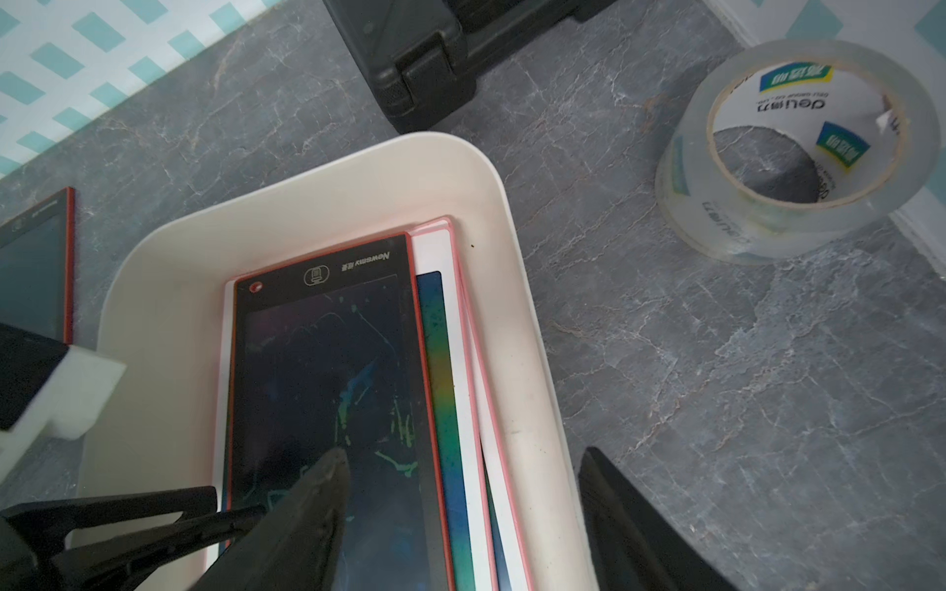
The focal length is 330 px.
Keeping the camera still, which direction would the tablet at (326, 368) have to move to be centred left-to-right in the image? Answer left or right.
right
Which way — left or right — should the gripper slide to avoid the tape roll?
left
In the image, does the tape roll appear up or down from the tablet?
up
